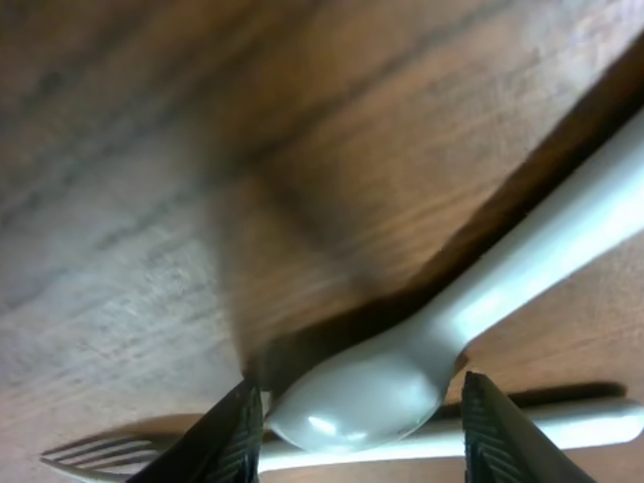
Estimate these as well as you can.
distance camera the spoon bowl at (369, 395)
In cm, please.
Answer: Approx. 8.4 centimeters.
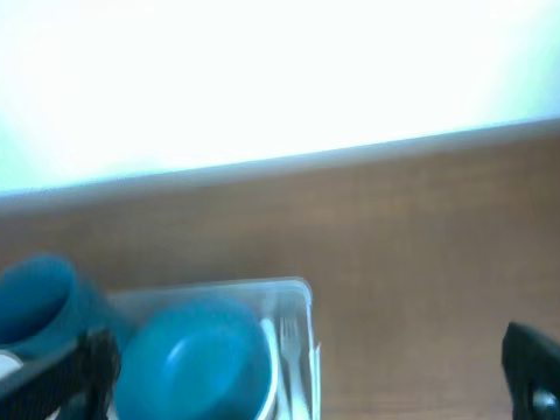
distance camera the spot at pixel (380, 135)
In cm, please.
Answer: Approx. 65.0 centimeters.
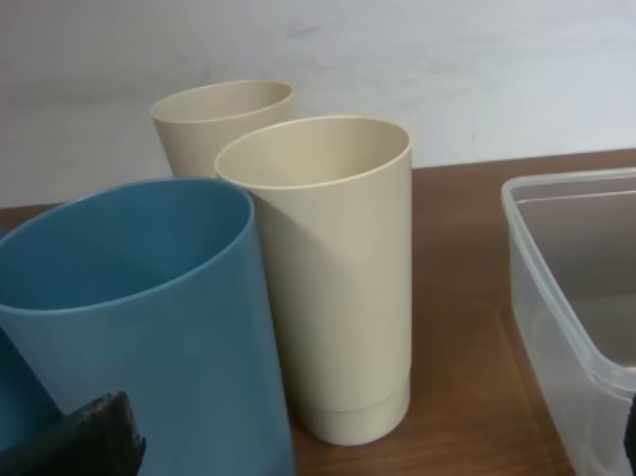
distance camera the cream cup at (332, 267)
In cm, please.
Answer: Approx. 22.9 centimeters.
